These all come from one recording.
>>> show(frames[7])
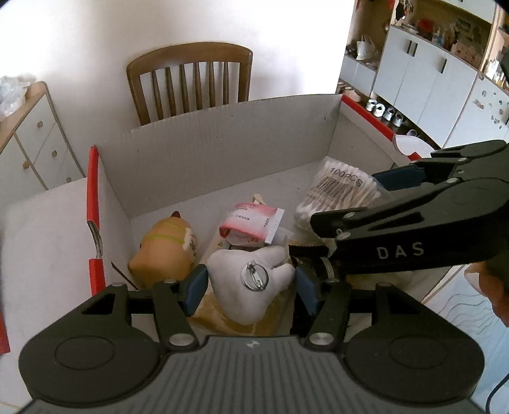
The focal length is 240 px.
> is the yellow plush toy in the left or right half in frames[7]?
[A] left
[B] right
[A]
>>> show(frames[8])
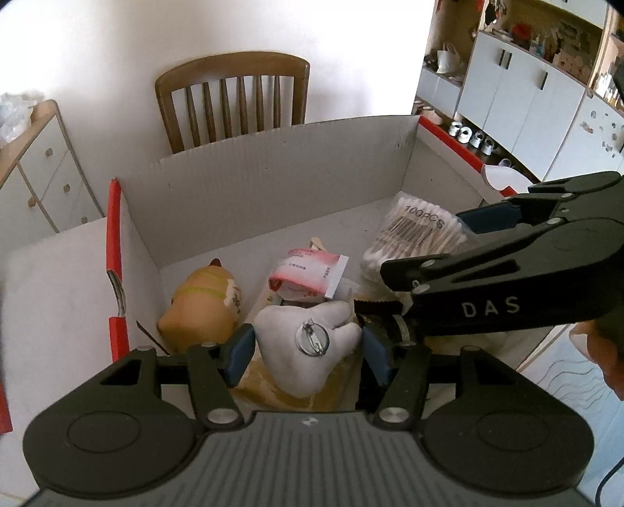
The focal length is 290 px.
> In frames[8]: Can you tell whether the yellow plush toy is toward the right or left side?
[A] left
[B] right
[A]
